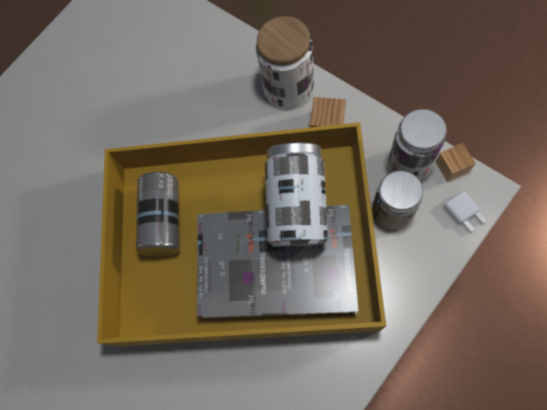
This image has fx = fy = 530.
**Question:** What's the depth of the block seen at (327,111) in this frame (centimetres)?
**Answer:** roughly 83.9 cm

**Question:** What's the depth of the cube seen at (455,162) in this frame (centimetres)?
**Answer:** roughly 80.9 cm

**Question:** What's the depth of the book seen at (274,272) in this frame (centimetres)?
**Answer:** roughly 78.2 cm

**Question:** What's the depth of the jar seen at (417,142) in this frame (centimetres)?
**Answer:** roughly 72.2 cm

